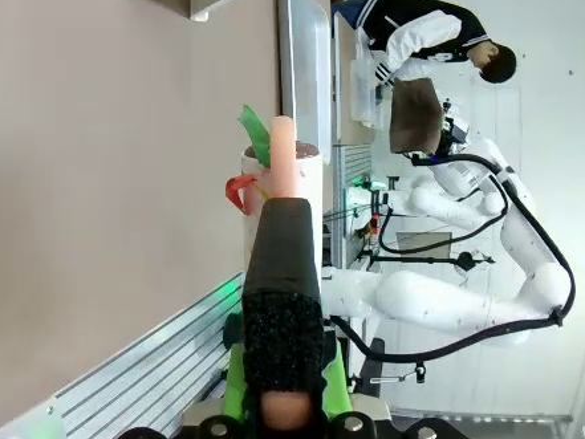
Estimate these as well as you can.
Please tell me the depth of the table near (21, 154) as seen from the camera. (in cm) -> 30
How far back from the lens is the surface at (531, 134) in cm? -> 346
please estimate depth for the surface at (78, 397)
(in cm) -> 55
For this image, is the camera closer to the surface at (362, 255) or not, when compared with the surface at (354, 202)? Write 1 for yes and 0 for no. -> 0
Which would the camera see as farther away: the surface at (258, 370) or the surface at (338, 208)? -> surface at (338, 208)
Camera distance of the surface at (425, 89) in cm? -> 98
